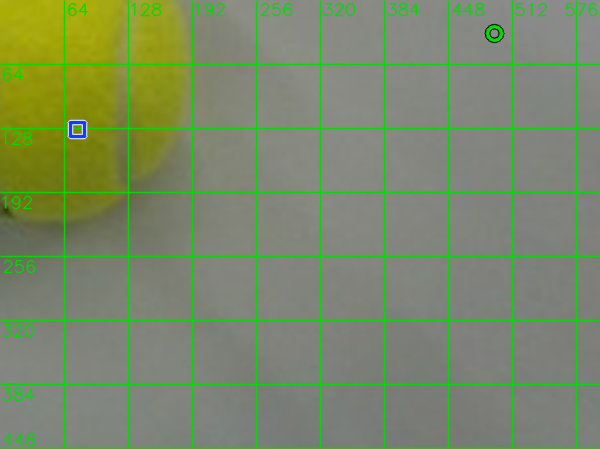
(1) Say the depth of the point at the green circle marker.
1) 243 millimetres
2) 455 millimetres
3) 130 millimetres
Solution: 1) 243 millimetres
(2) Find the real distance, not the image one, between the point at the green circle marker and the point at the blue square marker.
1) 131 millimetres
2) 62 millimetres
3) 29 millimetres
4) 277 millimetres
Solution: 1) 131 millimetres
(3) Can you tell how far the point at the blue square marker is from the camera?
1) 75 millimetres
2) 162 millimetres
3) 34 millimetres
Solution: 2) 162 millimetres
